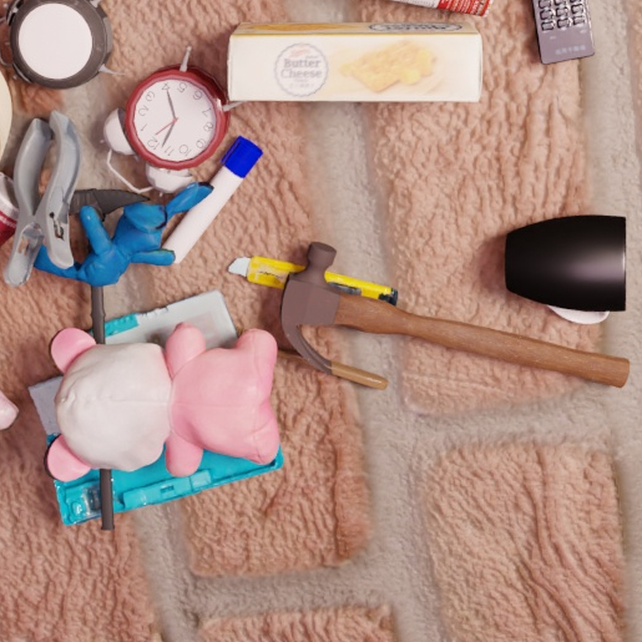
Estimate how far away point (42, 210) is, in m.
1.00
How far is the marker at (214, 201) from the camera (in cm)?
106.5
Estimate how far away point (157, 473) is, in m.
1.08
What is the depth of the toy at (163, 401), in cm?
102.9
